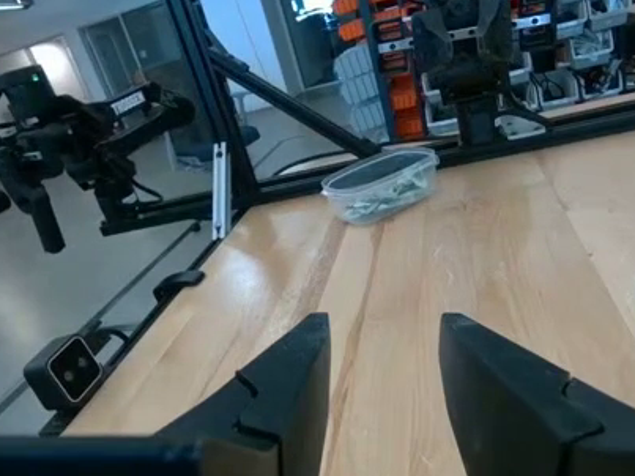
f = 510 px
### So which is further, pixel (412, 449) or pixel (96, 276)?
pixel (96, 276)

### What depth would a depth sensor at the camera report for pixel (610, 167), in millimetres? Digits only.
553

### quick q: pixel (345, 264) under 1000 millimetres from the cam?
yep

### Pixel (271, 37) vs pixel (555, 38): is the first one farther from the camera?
yep

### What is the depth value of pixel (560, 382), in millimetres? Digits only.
71

